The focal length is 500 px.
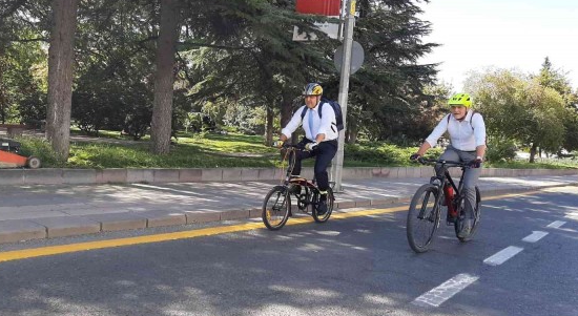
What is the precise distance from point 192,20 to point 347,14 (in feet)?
14.4

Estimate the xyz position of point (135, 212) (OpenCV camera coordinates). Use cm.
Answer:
(-215, 76, 685)

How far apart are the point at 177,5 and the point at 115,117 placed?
9.74 meters

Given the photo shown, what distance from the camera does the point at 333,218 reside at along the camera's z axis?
8371mm

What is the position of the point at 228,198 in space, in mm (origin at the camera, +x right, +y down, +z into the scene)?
(-1077, 730, 8802)

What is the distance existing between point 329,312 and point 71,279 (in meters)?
2.20

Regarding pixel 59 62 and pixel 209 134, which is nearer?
pixel 59 62

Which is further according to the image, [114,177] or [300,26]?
[300,26]

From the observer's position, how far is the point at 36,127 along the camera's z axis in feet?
61.8

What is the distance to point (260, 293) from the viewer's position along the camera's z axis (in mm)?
4233

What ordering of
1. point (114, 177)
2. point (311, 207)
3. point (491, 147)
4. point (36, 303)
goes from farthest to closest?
point (491, 147), point (114, 177), point (311, 207), point (36, 303)

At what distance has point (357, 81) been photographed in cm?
1619

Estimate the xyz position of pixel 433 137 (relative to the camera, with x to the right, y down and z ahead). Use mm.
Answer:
(1930, -281, 6703)

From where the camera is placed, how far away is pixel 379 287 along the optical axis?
470 cm

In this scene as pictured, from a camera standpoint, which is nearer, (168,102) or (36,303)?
(36,303)

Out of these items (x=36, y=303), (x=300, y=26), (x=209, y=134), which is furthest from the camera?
(x=209, y=134)

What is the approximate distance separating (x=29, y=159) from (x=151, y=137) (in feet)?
13.8

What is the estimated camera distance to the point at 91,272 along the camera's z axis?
442cm

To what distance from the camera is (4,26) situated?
13.0 m

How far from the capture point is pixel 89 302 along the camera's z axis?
3.71m

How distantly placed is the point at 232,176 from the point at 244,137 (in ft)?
107

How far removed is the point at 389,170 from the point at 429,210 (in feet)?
36.9

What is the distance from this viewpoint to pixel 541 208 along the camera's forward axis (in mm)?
12497
